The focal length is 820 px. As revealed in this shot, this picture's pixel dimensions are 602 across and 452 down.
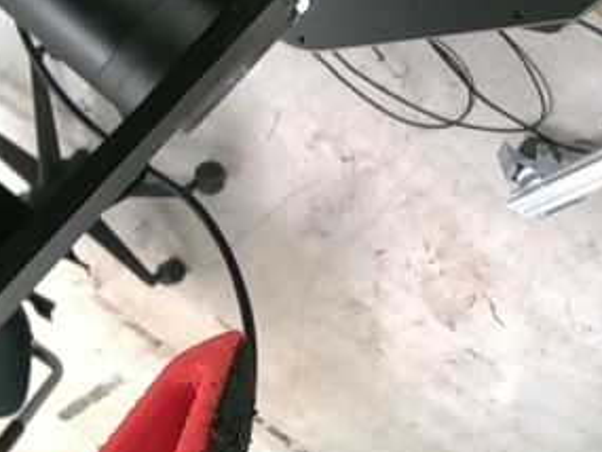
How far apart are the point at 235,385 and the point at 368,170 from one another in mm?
1496

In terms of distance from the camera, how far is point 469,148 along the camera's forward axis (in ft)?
4.654

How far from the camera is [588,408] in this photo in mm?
1773

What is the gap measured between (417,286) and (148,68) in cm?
138.7

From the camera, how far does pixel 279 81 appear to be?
59.94 inches

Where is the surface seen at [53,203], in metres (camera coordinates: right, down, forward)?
(-0.101, -0.010, 0.350)

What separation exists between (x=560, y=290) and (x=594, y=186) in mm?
411

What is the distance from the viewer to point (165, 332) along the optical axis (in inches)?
94.29

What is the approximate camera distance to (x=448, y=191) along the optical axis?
4.965 feet

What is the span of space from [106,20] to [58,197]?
4.24 inches

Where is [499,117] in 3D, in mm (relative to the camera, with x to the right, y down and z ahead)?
(335, -184, 1343)

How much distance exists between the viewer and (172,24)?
409 mm

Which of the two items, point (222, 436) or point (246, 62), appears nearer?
point (222, 436)

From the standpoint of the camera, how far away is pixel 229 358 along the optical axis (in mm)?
89

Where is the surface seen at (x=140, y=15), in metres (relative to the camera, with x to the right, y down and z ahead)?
(-0.079, -0.104, 0.407)

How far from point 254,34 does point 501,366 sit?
1.524 meters

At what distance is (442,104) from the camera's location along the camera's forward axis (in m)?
1.379

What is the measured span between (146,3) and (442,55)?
971 mm

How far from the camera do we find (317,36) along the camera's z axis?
93.3 centimetres
